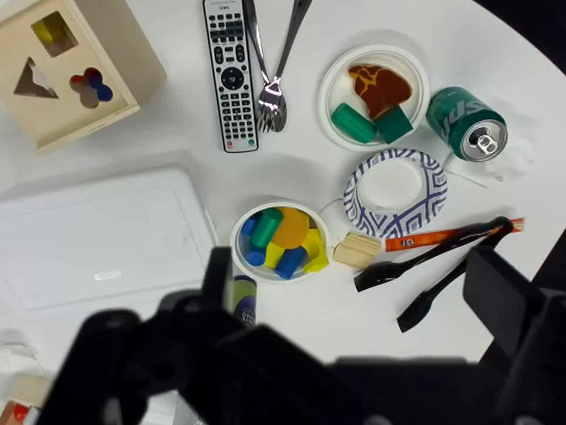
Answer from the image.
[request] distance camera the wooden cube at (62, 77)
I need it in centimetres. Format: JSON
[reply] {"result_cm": 44.2}
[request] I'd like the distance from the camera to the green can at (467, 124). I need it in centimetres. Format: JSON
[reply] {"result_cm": 52.0}
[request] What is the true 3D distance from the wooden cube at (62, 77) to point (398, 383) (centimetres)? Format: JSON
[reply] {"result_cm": 46.8}
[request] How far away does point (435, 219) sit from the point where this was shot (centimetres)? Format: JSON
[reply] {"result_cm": 72.2}
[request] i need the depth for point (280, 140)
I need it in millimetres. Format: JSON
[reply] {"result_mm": 642}
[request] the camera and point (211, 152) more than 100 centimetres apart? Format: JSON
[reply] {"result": false}
